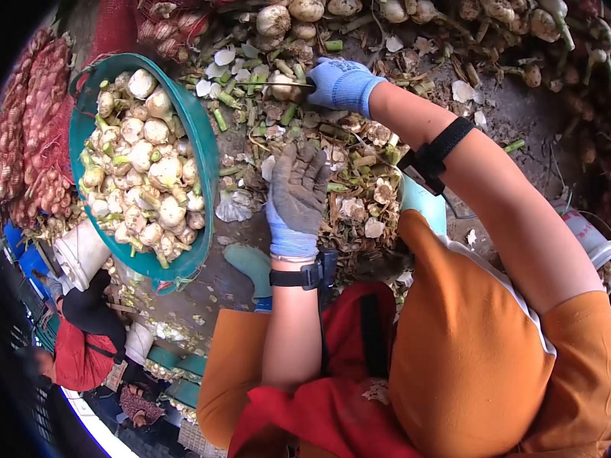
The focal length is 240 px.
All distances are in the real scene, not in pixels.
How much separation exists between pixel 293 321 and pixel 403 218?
0.21m

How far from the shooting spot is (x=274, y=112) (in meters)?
0.38

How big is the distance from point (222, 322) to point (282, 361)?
271 millimetres

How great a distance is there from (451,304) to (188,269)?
47.8 cm

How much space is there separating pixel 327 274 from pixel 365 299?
8.2cm

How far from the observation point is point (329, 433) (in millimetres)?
144

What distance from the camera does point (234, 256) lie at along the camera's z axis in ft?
1.95

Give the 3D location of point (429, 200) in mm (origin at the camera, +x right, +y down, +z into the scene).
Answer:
(230, -54, 392)

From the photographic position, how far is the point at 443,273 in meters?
0.18

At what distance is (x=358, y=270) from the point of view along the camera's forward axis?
48.1 cm

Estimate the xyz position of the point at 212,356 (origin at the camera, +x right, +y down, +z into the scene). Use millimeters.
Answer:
(-210, 273, 426)

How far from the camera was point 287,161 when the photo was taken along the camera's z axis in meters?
0.31

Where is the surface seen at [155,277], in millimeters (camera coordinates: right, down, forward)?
(-391, 123, 507)

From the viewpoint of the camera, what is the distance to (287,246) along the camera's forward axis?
0.31 metres

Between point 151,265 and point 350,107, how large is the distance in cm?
57.7

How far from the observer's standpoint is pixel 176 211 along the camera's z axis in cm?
35.5

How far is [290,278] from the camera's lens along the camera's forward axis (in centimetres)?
31.6

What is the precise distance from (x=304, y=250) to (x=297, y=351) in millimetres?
141
